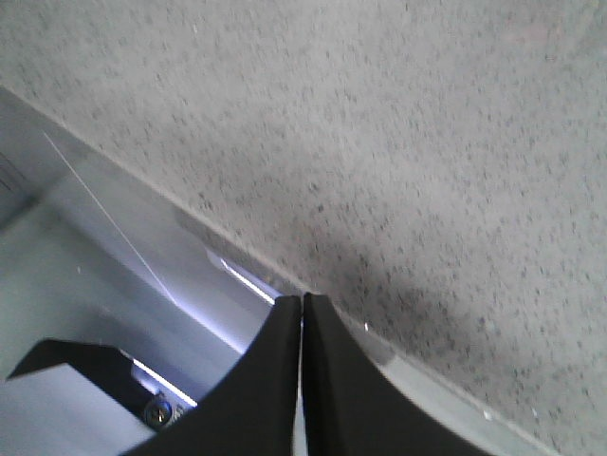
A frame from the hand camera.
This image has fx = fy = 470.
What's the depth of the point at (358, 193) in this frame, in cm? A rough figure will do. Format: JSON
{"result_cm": 26}
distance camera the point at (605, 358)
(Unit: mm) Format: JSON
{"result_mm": 220}
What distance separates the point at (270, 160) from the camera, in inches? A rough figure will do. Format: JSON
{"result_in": 11}
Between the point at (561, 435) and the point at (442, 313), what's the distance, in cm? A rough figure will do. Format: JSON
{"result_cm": 7}
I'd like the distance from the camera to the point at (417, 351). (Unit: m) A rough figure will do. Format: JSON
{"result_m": 0.22}
